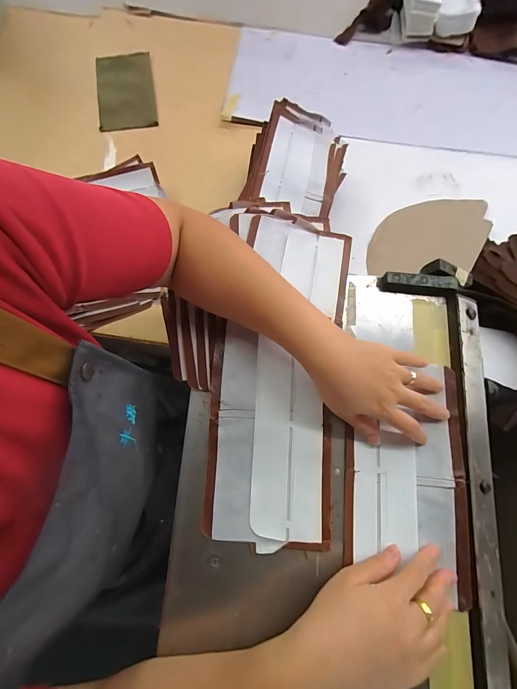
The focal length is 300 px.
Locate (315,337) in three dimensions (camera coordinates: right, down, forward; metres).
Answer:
(0.050, -0.006, 0.265)

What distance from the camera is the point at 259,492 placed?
0.301m

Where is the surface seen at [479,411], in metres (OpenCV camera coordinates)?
(0.230, 0.070, 0.315)

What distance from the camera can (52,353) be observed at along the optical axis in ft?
0.663

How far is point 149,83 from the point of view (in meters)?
0.608

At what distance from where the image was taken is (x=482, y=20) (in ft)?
1.981

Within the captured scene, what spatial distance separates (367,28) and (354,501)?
92.7 cm

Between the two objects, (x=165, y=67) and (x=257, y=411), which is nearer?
(x=257, y=411)

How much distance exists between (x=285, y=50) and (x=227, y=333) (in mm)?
711

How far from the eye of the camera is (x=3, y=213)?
0.164m

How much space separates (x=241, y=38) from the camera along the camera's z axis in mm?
658

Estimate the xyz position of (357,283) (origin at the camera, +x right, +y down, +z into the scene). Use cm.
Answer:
(11.8, -7.2, 35.9)

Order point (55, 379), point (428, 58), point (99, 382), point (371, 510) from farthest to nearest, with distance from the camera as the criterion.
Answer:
point (428, 58) → point (371, 510) → point (99, 382) → point (55, 379)

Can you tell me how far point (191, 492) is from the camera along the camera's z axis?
30.6 cm

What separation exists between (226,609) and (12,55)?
100.8 centimetres

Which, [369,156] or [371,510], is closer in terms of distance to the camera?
[371,510]

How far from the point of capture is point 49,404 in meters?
0.199

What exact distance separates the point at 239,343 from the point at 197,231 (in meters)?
0.121

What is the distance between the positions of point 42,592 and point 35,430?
93mm

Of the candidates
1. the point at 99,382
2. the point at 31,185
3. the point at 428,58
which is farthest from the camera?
the point at 428,58

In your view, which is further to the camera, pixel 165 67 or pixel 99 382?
pixel 165 67

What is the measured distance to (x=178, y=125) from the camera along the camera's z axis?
1.916ft

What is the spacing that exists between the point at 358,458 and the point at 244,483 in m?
0.118
